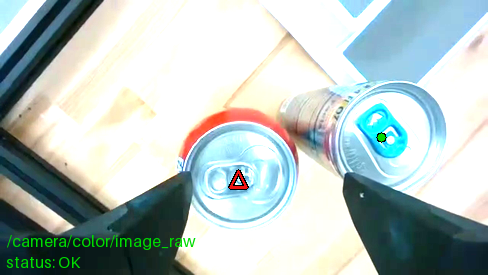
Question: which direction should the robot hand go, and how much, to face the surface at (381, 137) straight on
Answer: right: 4.5 cm / up: 2.2 cm

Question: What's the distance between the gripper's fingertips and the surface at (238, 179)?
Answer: 1.5 cm

